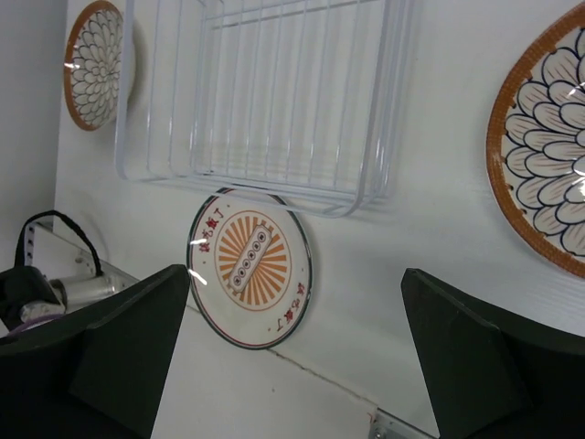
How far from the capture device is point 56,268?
731mm

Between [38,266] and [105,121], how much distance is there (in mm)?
407

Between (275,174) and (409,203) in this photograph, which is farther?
(275,174)

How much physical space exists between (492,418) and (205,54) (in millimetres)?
516

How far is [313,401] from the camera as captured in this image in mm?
400

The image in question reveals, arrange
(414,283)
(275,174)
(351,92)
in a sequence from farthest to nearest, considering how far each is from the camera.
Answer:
(275,174)
(351,92)
(414,283)

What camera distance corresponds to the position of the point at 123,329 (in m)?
0.096

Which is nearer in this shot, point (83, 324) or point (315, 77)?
point (83, 324)

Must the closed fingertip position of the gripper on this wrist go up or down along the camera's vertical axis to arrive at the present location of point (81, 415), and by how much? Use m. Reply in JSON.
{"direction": "down", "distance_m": 0.020}

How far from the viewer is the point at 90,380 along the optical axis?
80 mm

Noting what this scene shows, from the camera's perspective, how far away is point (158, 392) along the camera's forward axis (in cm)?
12.0

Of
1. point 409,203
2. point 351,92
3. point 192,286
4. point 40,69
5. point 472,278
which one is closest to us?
point 472,278

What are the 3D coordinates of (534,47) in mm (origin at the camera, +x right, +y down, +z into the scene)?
(166, -125, 251)

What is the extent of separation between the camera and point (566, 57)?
25.4cm

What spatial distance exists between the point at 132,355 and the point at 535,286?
30.0cm

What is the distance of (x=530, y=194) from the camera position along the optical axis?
270 mm

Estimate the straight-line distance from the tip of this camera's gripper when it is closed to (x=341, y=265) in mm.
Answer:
238

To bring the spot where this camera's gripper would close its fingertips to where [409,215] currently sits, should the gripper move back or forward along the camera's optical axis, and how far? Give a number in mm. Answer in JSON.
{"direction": "forward", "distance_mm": 190}

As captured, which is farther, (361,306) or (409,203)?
(361,306)

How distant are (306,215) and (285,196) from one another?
1.33 inches

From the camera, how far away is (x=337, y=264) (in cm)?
38.3

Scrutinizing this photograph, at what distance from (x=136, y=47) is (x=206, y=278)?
1.273 feet

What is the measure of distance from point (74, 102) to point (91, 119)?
2.14 inches

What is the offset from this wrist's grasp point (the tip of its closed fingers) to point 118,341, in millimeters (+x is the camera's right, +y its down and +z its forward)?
(-44, 9, -56)

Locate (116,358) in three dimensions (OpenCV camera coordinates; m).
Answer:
(-0.047, 0.035, 0.092)

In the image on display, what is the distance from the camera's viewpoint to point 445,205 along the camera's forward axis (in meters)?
0.321

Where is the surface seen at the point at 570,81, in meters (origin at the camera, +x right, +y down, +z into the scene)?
(0.199, -0.104, 0.260)
